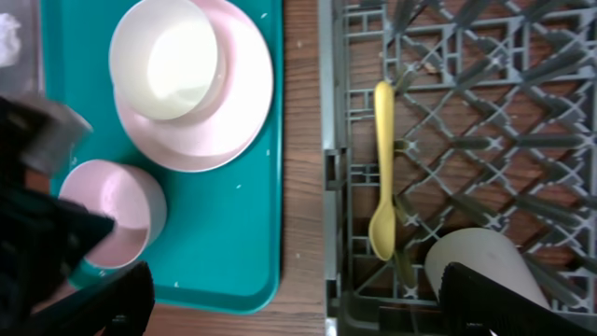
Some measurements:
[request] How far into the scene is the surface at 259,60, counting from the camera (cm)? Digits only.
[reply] 31.7
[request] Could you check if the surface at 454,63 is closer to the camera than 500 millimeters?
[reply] yep
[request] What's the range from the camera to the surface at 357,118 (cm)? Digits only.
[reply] 29.2
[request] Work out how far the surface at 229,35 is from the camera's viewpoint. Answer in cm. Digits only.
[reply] 32.3
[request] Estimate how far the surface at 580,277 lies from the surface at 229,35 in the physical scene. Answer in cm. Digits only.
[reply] 40.0
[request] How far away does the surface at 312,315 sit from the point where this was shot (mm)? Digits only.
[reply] 331
